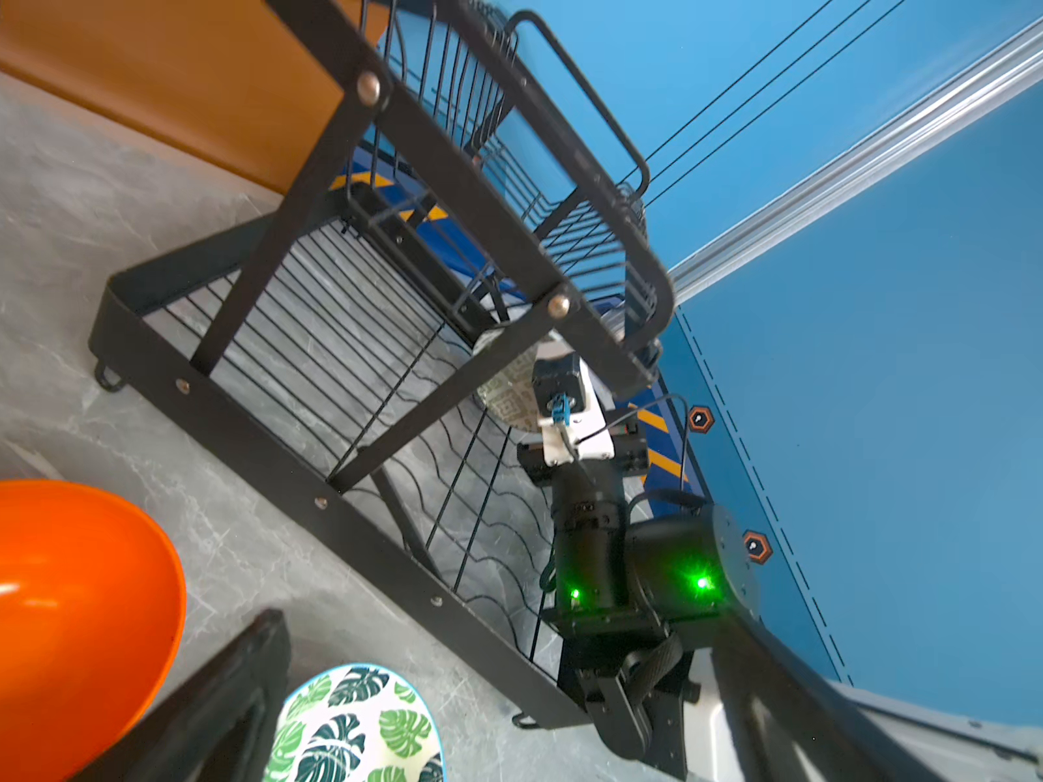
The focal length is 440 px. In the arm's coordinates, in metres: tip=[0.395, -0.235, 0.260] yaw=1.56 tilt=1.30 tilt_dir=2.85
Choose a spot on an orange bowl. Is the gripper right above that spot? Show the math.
Orange bowl: at (40, 588)
Where the gripper would land: (173, 723)
Offset right in the picture ≈ -0.077 m
Offset up in the picture ≈ 0.040 m
Picture right, in the arm's axes = (cos(yaw), sin(yaw)) = (cos(1.56), sin(1.56)) = (0.011, 1.000)
Picture up, in the arm's axes = (-sin(yaw), cos(yaw)) = (-1.000, 0.011)
Move = offset right × picture right + offset up × picture up = -0.077 × (0.011, 1.000) + 0.040 × (-1.000, 0.011) = (-0.041, -0.077) m
New position = tip + move = (0.395, -0.235) + (-0.041, -0.077) = (0.354, -0.312) m
Distance to move = √((-0.041)² + (-0.077)²) = 0.087 m
Lined up (within 0.02 m)? 0.087 ≥ 0.02, so no
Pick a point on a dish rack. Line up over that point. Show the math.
Dish rack: at (296, 335)
Where the gripper would land: (173, 723)
Offset right in the picture ≈ -0.021 m (measured in the arm's xy plane; from this camera angle, the point appears right of the landing spot)
Offset up in the picture ≈ 0.246 m
Picture right, in the arm's axes = (cos(yaw), sin(yaw)) = (cos(1.56), sin(1.56)) = (0.011, 1.000)
Picture up, in the arm's axes = (-sin(yaw), cos(yaw)) = (-1.000, 0.011)
Move = offset right × picture right + offset up × picture up = -0.021 × (0.011, 1.000) + 0.246 × (-1.000, 0.011) = (-0.246, -0.018) m
New position = tip + move = (0.395, -0.235) + (-0.246, -0.018) = (0.149, -0.253) m
Distance to move = √((-0.246)² + (-0.018)²) = 0.247 m
Lined up to begin with (within 0.02 m)? 0.247 ≥ 0.02, so no
